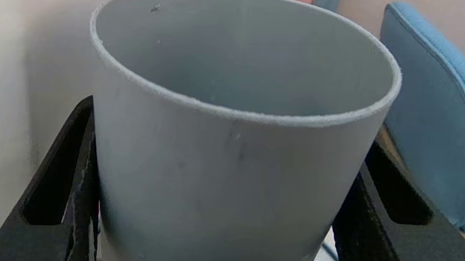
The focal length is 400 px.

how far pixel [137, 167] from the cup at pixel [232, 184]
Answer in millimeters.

Looks like 21 millimeters.

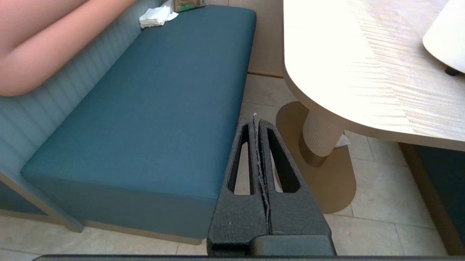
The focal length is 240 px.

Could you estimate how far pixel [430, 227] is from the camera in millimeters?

Somewhere near 1019 millimeters.

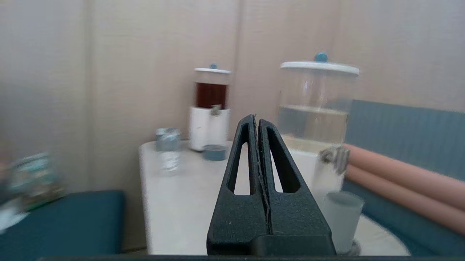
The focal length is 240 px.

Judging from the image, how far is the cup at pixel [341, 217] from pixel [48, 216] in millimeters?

Approximately 1251 millimeters.

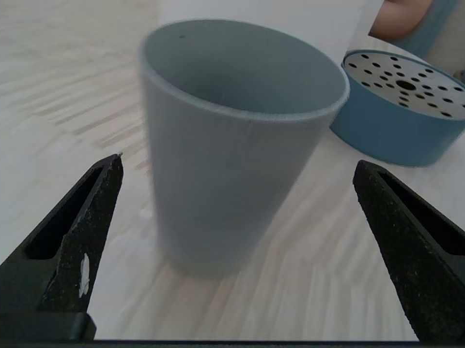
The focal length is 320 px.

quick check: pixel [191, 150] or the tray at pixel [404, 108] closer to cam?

Looks like pixel [191, 150].

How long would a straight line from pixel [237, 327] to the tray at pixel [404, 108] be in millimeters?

~216 millimeters

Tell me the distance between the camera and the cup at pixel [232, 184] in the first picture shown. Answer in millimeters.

Estimated at 78 millimeters.

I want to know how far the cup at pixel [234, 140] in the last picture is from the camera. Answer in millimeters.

It's roughly 103 millimeters from the lens.

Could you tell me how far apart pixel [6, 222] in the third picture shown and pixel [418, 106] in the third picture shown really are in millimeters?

The distance is about 2002 millimeters.

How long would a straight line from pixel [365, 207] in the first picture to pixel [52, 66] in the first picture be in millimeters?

They're about 92 millimeters apart.

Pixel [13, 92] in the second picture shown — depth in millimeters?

497 millimeters or so.

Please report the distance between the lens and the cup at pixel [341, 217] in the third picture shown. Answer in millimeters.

493 millimeters, roughly.

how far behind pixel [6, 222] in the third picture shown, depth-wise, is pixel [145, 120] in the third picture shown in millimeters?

Approximately 388 millimeters.

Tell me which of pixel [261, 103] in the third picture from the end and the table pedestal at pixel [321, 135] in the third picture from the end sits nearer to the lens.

The table pedestal at pixel [321, 135] in the third picture from the end is nearer.

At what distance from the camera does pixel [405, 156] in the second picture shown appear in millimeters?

Maybe 1261 millimeters.

